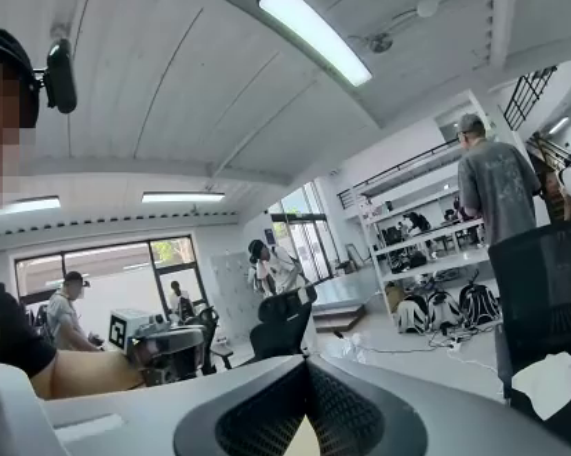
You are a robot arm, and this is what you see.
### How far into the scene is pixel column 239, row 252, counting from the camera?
About 4540 mm from the camera.

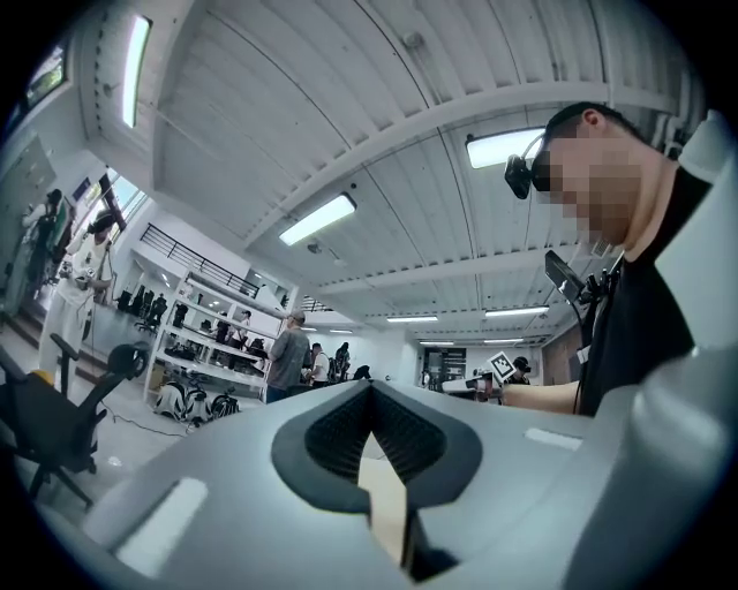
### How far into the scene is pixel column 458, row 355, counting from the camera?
About 5617 mm from the camera.

